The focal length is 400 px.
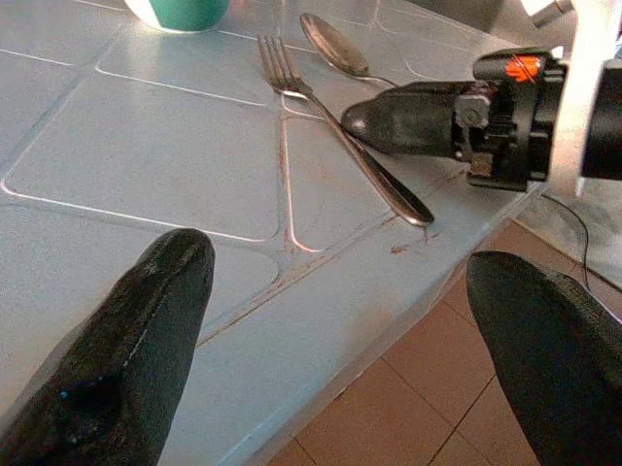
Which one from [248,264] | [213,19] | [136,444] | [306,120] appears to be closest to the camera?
[136,444]

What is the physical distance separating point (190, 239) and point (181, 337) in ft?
0.07

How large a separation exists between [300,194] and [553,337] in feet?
0.39

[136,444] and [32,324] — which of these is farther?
[32,324]

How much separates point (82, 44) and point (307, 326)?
0.786 feet

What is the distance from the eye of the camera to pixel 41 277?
120 millimetres

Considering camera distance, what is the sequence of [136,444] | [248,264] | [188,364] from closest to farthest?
[136,444]
[188,364]
[248,264]

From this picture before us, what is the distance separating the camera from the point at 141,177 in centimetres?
16.3

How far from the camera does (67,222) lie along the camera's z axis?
0.452 feet

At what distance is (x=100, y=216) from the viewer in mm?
143

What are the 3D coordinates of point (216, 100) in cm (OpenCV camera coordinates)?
(-5.6, -7.4, 22.1)

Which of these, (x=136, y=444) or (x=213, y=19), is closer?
(x=136, y=444)

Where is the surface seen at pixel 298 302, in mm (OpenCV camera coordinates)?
(-6, 24, 133)

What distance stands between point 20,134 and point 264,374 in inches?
6.03

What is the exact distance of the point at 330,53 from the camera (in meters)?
0.27

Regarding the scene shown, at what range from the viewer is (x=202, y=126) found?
0.20 meters

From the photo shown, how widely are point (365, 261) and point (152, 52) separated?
205 millimetres

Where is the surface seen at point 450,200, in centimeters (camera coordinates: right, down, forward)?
(6.4, -1.5, 18.7)

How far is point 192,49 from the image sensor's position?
10.43 inches

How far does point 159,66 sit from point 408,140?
160mm

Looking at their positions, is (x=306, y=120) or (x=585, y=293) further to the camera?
(x=306, y=120)

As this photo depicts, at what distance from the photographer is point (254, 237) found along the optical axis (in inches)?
5.92

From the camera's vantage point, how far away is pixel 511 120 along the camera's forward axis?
15.6 cm
